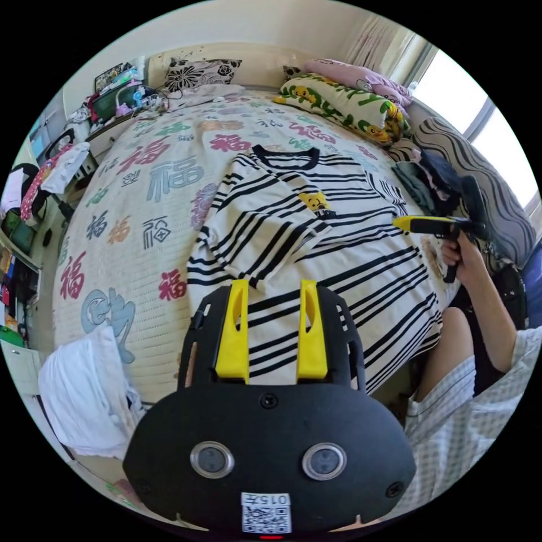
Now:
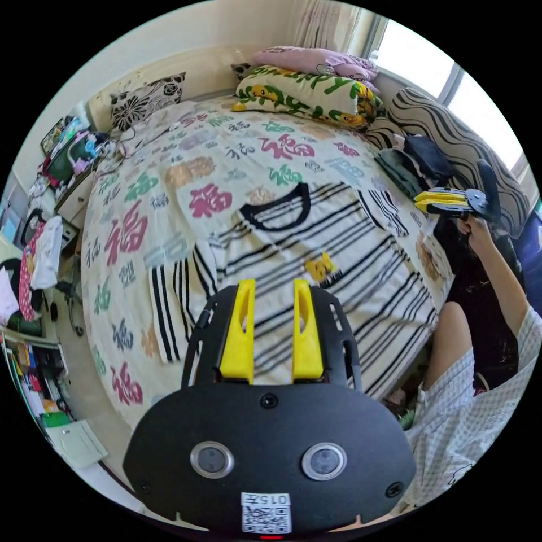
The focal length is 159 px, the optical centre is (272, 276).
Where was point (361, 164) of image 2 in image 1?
[377, 165]
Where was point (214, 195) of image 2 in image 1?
[235, 141]
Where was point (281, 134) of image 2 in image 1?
[310, 124]
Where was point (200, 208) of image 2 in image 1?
[219, 145]
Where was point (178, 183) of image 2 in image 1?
[207, 128]
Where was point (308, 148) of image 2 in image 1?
[331, 138]
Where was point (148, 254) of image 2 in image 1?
[158, 165]
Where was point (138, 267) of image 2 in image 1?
[143, 173]
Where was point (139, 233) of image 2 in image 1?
[157, 154]
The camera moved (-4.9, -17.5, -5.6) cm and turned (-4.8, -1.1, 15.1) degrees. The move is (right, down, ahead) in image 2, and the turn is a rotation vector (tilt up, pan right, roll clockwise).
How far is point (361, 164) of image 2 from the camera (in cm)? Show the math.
In image 1: (377, 165)
Lens distortion: too large to triangulate
Depth by eye: about 52.5 cm
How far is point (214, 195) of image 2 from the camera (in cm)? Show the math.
In image 1: (235, 141)
Lens distortion: too large to triangulate
Depth by eye: about 40.7 cm
